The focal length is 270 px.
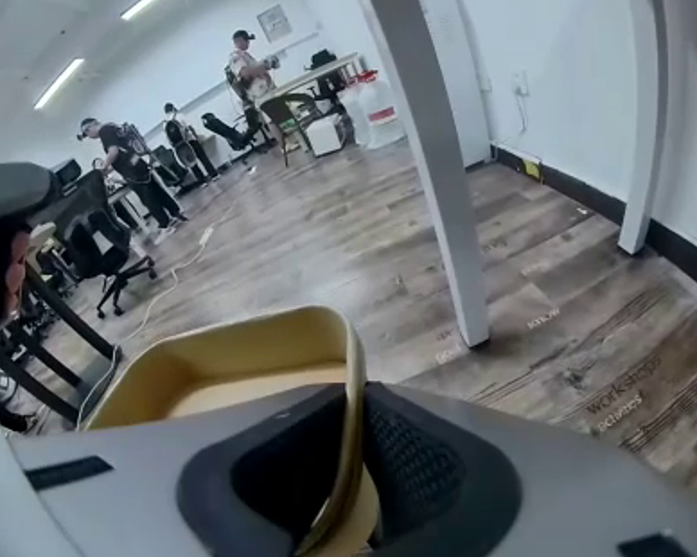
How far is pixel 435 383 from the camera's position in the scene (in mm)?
553

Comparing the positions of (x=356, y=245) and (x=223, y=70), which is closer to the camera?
(x=356, y=245)

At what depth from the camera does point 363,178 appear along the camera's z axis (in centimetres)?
153.2

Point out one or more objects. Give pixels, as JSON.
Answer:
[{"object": "container", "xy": [209, 367]}]

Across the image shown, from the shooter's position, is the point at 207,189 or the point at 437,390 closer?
the point at 437,390

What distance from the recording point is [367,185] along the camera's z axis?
1427 mm

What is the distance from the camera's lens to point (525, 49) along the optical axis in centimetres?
56.7

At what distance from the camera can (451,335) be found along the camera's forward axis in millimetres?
616

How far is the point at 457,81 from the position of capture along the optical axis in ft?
2.857

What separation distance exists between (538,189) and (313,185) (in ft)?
4.573

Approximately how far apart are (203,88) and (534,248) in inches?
214.68

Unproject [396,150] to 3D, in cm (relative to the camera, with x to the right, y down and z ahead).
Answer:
(32.0, -86.4, 168.7)

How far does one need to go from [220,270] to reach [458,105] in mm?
1441

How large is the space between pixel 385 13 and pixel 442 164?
0.182 meters

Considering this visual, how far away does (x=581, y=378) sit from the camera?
41.2 centimetres

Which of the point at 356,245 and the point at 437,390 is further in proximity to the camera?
the point at 356,245

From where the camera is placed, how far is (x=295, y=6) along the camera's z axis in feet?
10.783

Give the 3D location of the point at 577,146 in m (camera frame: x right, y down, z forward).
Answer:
(0.676, -0.374, 0.592)
